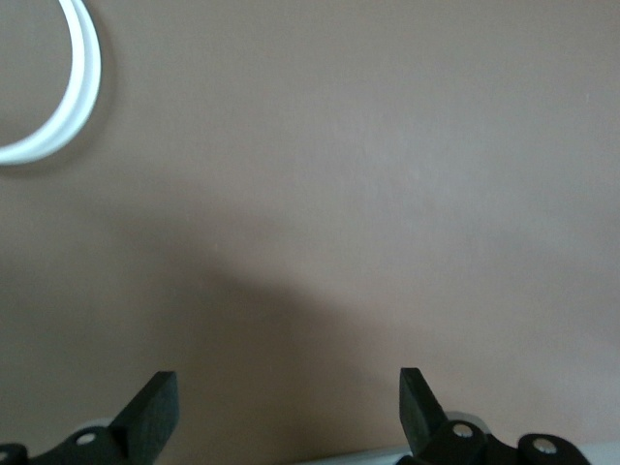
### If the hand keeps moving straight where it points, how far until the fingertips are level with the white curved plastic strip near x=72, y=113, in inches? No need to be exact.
approx. 5 in

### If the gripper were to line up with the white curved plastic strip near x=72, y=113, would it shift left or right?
left

